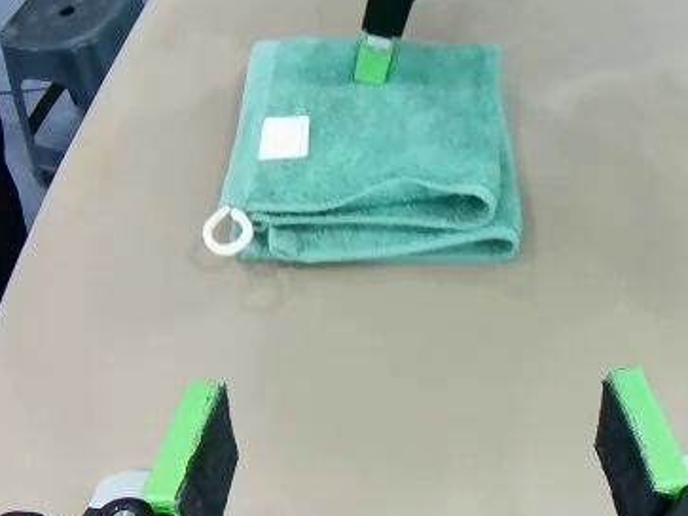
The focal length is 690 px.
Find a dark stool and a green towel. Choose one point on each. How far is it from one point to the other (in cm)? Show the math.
Dark stool: at (65, 35), depth ≈ 121.8 cm
Green towel: at (406, 177), depth ≈ 40.5 cm
Gap across the image ≈ 76.2 cm
Depth gap = 121.8 − 40.5 = 81.3 cm
Total distance = √(gap across the image² + depth gap²) = √(76.2² + 81.3²) = 111.4 cm
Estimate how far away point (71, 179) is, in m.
0.43
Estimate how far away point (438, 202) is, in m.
0.41
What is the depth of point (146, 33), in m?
0.53
